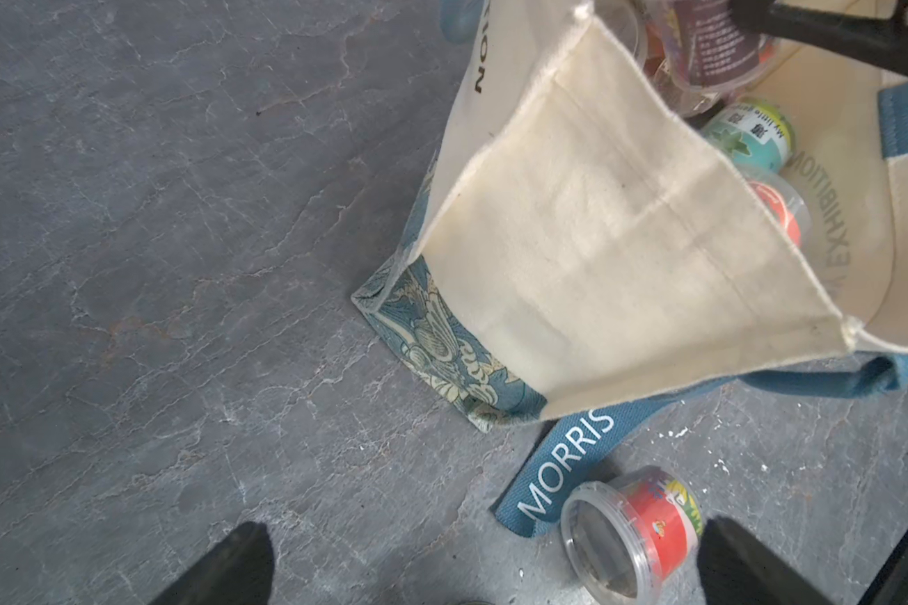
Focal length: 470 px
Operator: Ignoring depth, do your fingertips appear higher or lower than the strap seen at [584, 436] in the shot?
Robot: Lower.
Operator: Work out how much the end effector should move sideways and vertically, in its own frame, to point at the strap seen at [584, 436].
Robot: Right: 7.0 cm and down: 15.1 cm.
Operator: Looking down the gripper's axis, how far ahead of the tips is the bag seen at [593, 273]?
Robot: 9.2 cm.
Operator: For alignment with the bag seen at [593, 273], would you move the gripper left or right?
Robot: Right.
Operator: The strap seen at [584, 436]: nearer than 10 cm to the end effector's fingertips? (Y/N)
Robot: N.
